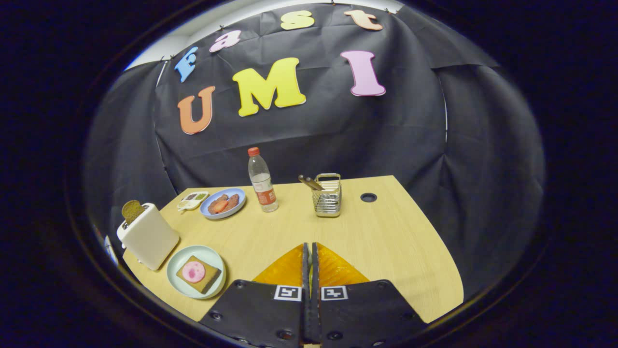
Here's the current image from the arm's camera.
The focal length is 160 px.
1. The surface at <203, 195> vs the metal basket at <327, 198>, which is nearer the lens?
metal basket at <327, 198>
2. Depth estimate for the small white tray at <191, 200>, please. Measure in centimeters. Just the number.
57.6
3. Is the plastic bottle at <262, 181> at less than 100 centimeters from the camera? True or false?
true
